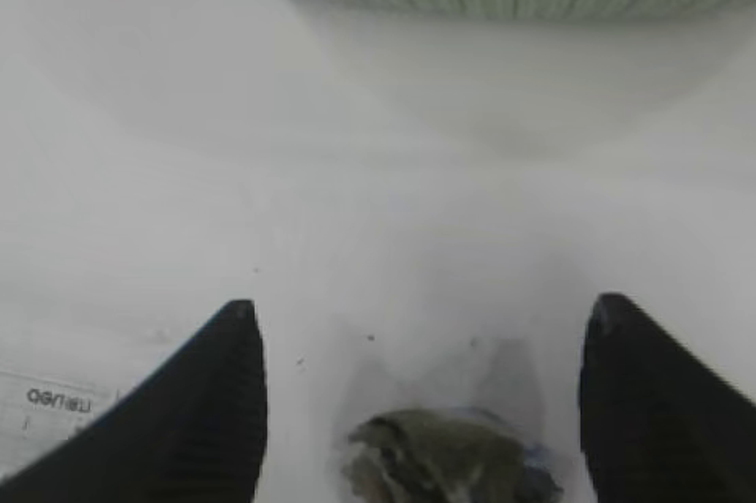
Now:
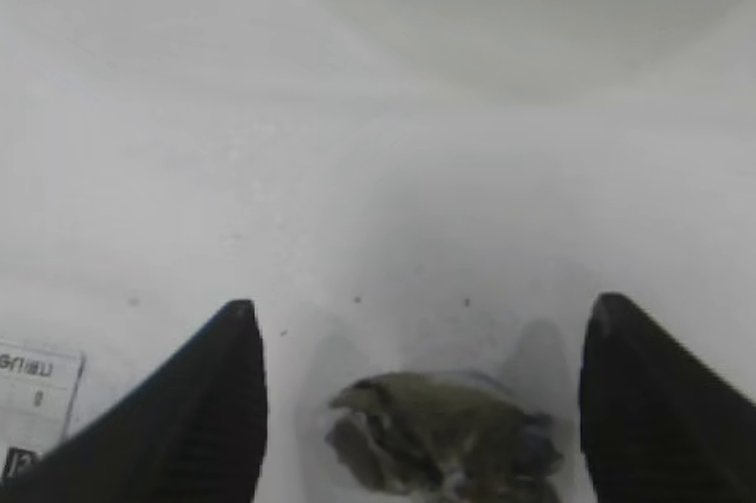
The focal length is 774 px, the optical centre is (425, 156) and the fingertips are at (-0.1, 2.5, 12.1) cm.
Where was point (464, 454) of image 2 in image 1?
[470, 485]
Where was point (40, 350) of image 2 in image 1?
[79, 387]
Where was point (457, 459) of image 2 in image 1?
[464, 490]
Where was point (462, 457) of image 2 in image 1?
[469, 488]
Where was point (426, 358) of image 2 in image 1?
[435, 395]
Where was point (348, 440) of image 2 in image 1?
[363, 472]
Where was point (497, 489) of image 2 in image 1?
out of view
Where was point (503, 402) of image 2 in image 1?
[506, 437]
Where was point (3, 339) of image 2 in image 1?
[45, 377]
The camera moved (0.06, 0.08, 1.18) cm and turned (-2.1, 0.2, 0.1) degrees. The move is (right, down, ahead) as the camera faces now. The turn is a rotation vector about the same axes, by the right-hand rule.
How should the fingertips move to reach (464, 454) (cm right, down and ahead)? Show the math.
Match in image 1: (470, 485)
Lens distortion: too large to triangulate
Depth ≈ 10.5 cm
Right of the camera = (x − centre x) × depth ÷ focal length = (464 − 425) × 10.5 ÷ 774 = 0.5 cm
Down from the camera = (y − centre y) × depth ÷ focal length = (454 − 156) × 10.5 ÷ 774 = 4.0 cm
From the fingertips = (right, down, depth) − fingertips = (0.5, 4.0, 10.5) − (-0.1, 2.5, 12.1) = (0.6, 1.5, -1.6) cm
Between the fingers? yes
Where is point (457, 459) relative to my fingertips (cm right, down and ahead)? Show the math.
Match in image 1: (464, 490)
Lens distortion: small
Without the rotation = (464, 490) rotated by (2.1, -0.2, -0.1) degrees = (461, 457)
Shift in x = 461 − 457 = 4 px, too small to triangulate
Depth ≈ 10.5 cm
Right of the camera = (x − centre x) × depth ÷ focal length = (457 − 425) × 10.5 ÷ 774 = 0.4 cm
Down from the camera = (y − centre y) × depth ÷ focal length = (459 − 156) × 10.5 ÷ 774 = 4.1 cm
From the fingertips = (right, down, depth) − fingertips = (0.4, 4.1, 10.5) − (-0.1, 2.5, 12.1) = (0.5, 1.6, -1.6) cm
Between the fingers? yes
